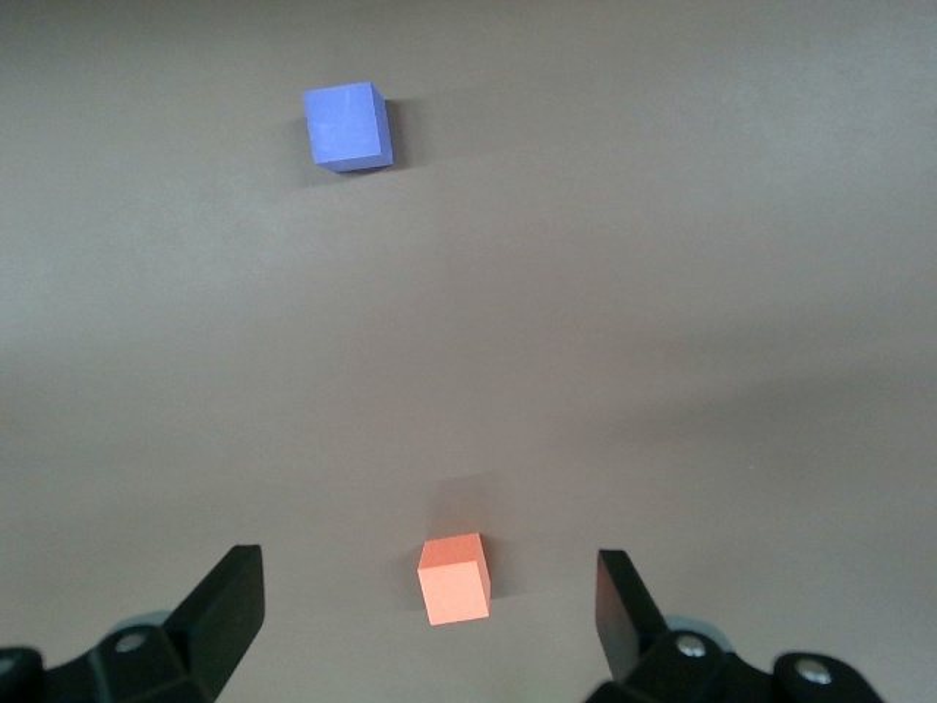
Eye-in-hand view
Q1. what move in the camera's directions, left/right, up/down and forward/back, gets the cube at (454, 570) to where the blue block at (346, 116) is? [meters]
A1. Left: 0.090 m, up: 0.417 m, back: 0.081 m

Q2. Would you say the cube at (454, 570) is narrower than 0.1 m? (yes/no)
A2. Yes

